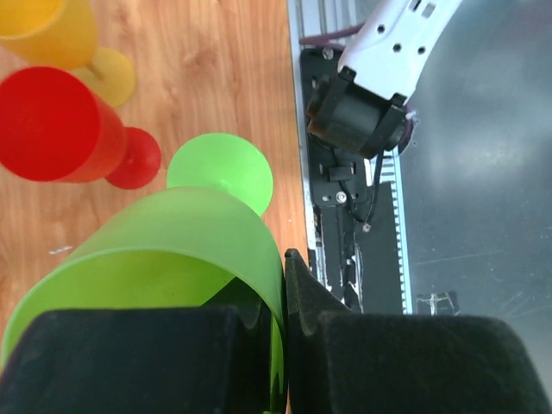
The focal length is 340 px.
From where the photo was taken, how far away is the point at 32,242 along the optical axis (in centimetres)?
39.1

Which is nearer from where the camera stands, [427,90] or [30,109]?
[30,109]

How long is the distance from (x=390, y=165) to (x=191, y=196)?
0.361 m

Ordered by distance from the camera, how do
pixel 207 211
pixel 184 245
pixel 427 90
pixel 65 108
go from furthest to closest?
pixel 427 90, pixel 65 108, pixel 207 211, pixel 184 245

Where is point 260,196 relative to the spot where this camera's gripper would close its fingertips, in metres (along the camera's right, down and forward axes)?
(-0.013, -0.028, 0.085)

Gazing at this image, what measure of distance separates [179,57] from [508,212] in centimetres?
47.3

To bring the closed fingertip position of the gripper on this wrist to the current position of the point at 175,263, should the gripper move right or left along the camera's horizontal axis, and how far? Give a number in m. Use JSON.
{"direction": "left", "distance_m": 0.046}

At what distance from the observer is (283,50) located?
0.423 metres

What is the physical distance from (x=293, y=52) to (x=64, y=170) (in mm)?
301

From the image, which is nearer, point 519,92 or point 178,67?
point 178,67

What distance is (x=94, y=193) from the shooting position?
398mm

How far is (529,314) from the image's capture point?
0.449m

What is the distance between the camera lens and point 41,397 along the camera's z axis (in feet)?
0.095

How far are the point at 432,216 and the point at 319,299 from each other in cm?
40.0

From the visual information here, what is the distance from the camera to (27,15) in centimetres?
29.8

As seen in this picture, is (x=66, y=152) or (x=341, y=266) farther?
(x=341, y=266)

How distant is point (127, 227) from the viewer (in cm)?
9.4

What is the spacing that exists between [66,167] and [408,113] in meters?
0.384

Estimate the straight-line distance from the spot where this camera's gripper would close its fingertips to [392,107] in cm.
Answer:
19.0

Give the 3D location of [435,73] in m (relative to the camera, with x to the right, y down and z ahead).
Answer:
(0.204, -0.181, 0.443)

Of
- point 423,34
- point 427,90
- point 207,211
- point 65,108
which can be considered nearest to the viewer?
point 207,211

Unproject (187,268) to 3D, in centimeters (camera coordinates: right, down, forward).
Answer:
(-4.2, 2.6, 14.9)

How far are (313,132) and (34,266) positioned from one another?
0.357 m

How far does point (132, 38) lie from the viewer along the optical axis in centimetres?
40.5

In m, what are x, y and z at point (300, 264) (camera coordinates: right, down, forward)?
(0.007, 0.019, 0.117)

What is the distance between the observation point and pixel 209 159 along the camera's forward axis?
22.7 centimetres

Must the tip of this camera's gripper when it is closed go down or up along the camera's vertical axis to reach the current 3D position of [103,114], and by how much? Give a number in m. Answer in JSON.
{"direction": "up", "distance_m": 0.089}
